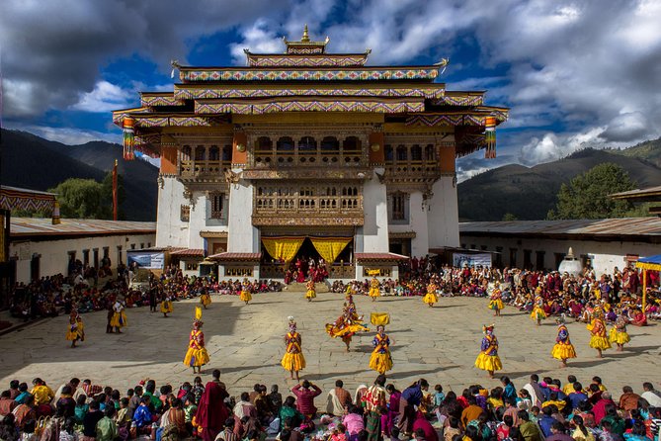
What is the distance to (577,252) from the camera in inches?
1000

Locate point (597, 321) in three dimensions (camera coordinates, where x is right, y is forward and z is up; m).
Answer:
(7.46, 12.47, -2.83)

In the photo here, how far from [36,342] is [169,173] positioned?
17617 millimetres

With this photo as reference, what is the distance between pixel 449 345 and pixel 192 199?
2072 cm

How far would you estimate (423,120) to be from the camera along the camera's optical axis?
1101 inches

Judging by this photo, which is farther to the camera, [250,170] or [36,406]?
[250,170]

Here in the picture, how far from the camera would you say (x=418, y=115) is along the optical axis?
27.7 meters

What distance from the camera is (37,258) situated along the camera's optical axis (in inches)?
901

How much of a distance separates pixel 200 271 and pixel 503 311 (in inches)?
669

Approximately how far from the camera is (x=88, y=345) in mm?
13742

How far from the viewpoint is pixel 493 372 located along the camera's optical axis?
35.2 feet

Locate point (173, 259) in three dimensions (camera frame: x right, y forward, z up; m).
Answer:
(-10.21, 28.97, -2.54)

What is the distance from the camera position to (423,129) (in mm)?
28922

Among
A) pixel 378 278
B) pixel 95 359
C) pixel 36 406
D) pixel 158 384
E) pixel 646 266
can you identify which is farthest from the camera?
pixel 378 278

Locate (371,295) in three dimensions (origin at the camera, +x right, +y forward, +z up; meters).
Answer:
(2.03, 22.30, -3.73)

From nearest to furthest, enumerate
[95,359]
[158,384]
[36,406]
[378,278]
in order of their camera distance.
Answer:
[36,406] → [158,384] → [95,359] → [378,278]

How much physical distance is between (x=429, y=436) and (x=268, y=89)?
2477 centimetres

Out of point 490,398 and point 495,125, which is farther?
point 495,125

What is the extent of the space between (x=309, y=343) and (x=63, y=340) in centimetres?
788

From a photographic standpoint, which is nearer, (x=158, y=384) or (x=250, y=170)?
(x=158, y=384)

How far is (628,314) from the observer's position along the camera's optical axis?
1686 cm

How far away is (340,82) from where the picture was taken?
1177 inches

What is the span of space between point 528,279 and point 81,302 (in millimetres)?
20852
